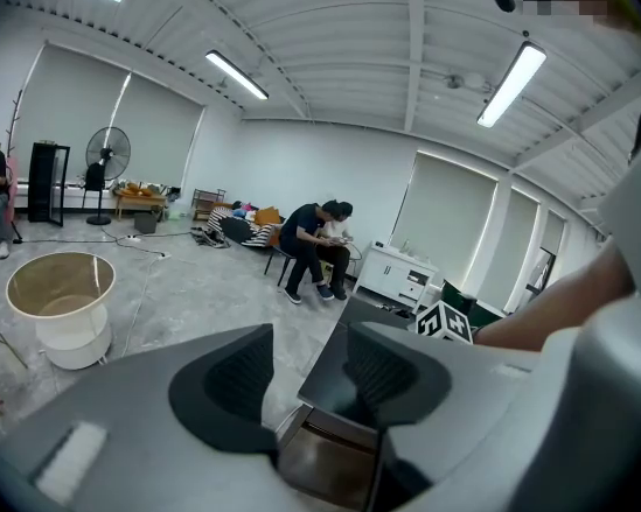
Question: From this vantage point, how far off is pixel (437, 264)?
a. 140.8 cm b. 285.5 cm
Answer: b.

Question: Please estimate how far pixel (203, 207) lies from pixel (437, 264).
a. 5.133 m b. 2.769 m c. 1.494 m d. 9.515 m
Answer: a.

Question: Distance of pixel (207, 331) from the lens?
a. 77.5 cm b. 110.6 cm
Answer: b.

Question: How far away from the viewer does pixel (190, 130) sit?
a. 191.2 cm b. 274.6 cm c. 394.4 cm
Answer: b.

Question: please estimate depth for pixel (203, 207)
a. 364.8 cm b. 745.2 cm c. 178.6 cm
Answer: a.

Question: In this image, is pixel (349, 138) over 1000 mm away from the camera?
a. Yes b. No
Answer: a.

